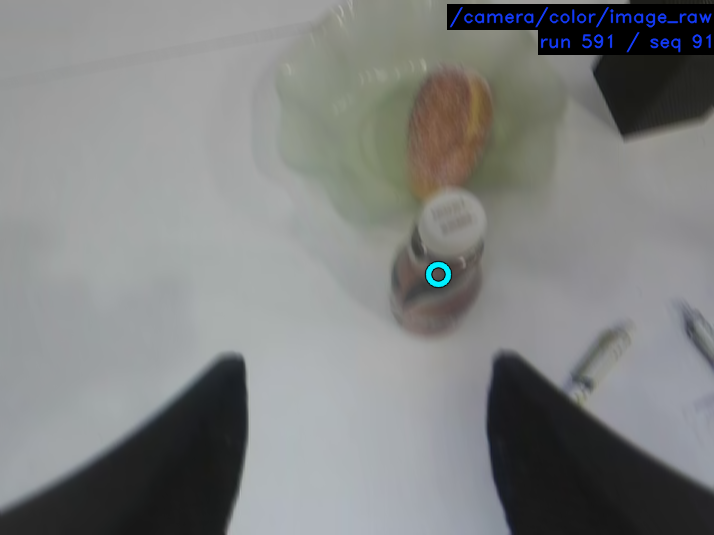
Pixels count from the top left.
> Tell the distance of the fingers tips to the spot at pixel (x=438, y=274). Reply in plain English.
17 centimetres, roughly.
